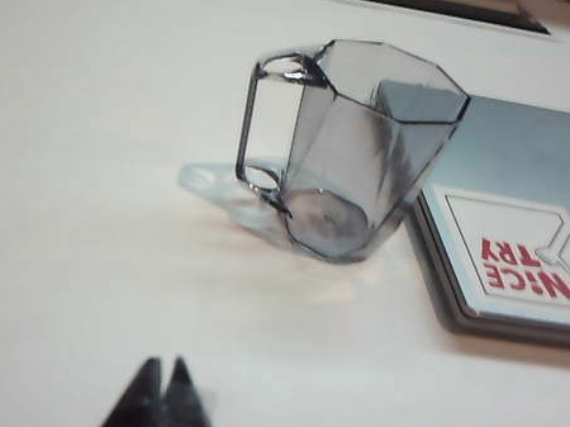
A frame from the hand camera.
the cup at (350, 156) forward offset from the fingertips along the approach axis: 17.8 centimeters
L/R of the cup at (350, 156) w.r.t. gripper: Right
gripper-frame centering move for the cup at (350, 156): 7.0 centimeters right / 5.9 centimeters down
